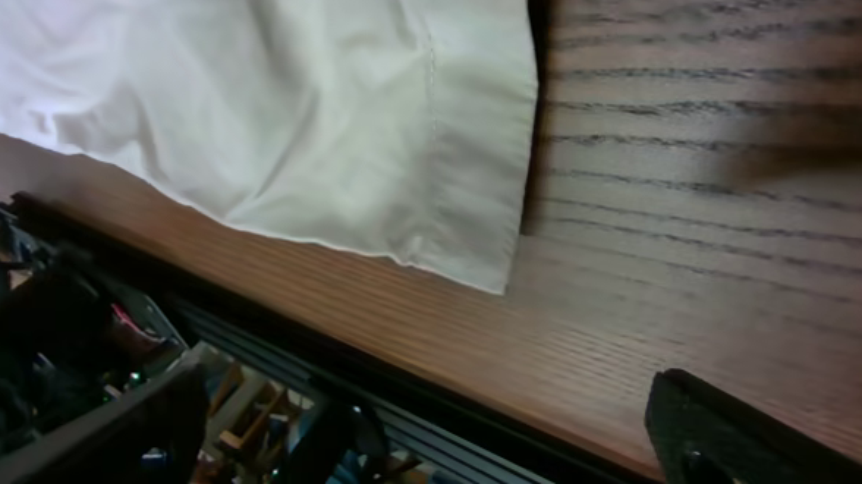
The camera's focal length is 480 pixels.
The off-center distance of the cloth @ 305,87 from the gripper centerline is 0.039m left.
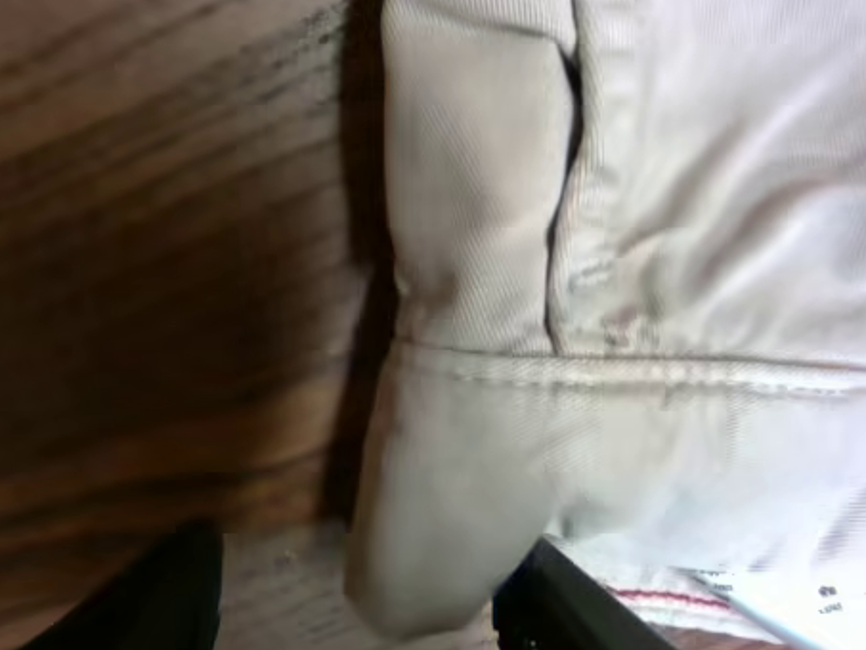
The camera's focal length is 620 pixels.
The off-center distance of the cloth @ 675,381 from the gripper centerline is 0.048m right.
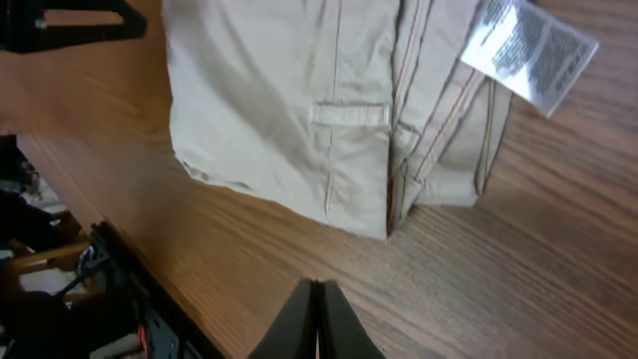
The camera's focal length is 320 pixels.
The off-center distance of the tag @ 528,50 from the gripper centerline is 0.118m right.
